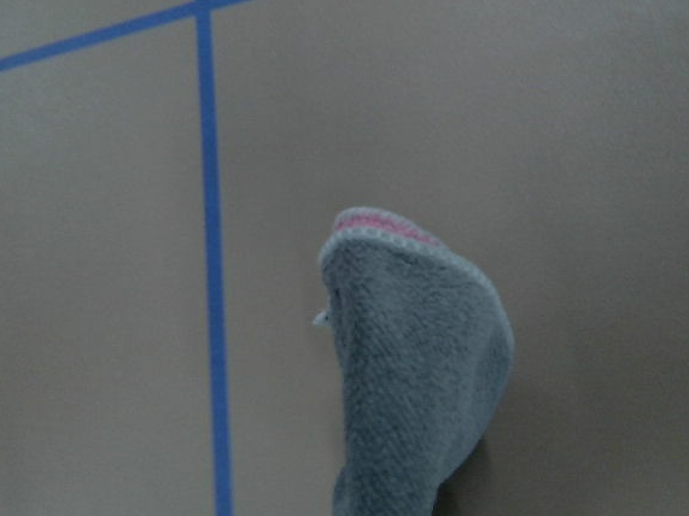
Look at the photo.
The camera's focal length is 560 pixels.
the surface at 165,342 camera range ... 315 millimetres
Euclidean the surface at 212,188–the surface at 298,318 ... 92 millimetres
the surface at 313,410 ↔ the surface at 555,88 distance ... 202 millimetres
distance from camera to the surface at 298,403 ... 289 millimetres
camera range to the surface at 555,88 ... 274 millimetres
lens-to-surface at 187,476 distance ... 301 millimetres
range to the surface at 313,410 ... 287 millimetres
